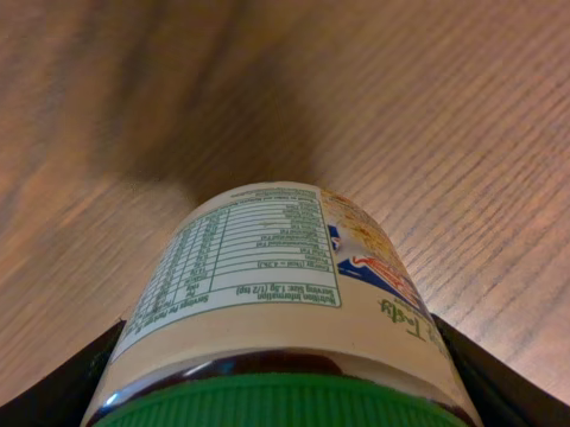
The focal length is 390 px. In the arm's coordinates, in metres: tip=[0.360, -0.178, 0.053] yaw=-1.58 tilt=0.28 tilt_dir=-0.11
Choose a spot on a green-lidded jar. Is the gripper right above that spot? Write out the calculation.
Green-lidded jar: at (280, 336)
Spot straight below the gripper: (267, 274)
Offset right in the picture ~ 0.001 m
Offset up in the picture ~ 0.024 m (measured parallel to the ground, though from here the point appears below the landing spot)
Picture right, in the arm's axes = (cos(yaw), sin(yaw)) = (cos(-1.58), sin(-1.58)) = (-0.009, -1.000)
Picture up, in the arm's axes = (-sin(yaw), cos(yaw)) = (1.000, -0.009)
Move = offset right * picture right + offset up * picture up = 0.001 * (-0.009, -1.000) + 0.024 * (1.000, -0.009) = (0.024, -0.001) m
New position = tip + move = (0.360, -0.178) + (0.024, -0.001) = (0.384, -0.179) m
Distance to move = sqrt(0.024**2 + (-0.001)**2) = 0.024 m
Lined up (within 0.02 m)? 0.024 >= 0.02, so no
